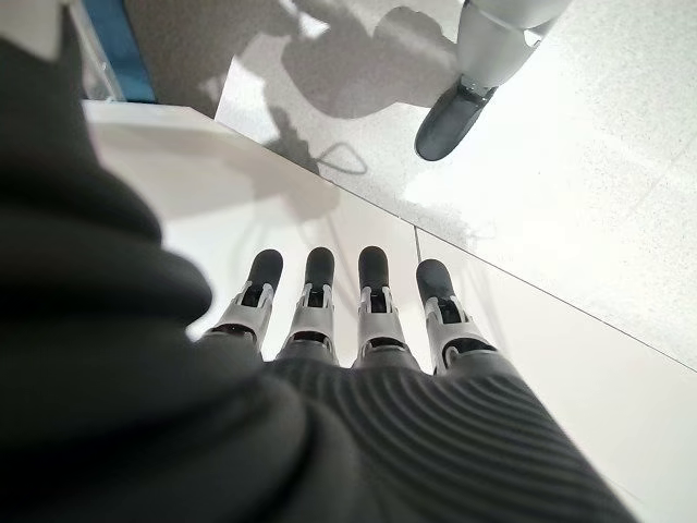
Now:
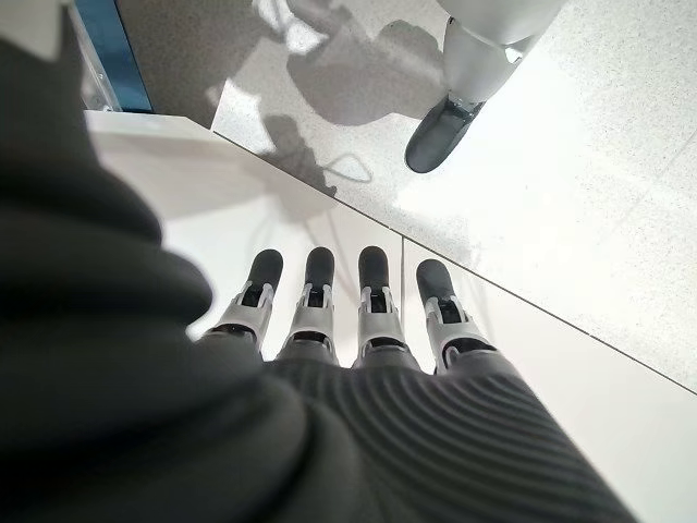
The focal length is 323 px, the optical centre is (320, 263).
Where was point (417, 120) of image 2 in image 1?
[426, 107]
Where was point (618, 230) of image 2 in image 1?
[632, 215]
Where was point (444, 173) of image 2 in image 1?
[454, 162]
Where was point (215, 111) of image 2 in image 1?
[218, 101]
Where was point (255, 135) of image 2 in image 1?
[260, 125]
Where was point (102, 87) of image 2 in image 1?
[105, 77]
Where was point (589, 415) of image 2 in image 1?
[609, 405]
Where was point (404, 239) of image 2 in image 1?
[415, 228]
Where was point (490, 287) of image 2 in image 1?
[499, 273]
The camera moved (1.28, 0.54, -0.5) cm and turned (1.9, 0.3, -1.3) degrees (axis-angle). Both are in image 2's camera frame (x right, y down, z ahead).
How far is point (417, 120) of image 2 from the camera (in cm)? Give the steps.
Same point in image 1: (426, 107)
Lens distortion: small
Without the rotation = (426, 107) rotated by (-1.9, -0.3, 1.3) degrees = (426, 123)
Shift in x = 426 - 417 = 9 px, too small to triangulate
Depth ~ 50.8 cm
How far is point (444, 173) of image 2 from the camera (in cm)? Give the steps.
Same point in image 1: (454, 162)
Lens distortion: small
Without the rotation = (454, 162) rotated by (-1.9, -0.3, 1.3) degrees = (453, 177)
Shift in x = 453 - 444 = 9 px, too small to triangulate
Depth ~ 52.5 cm
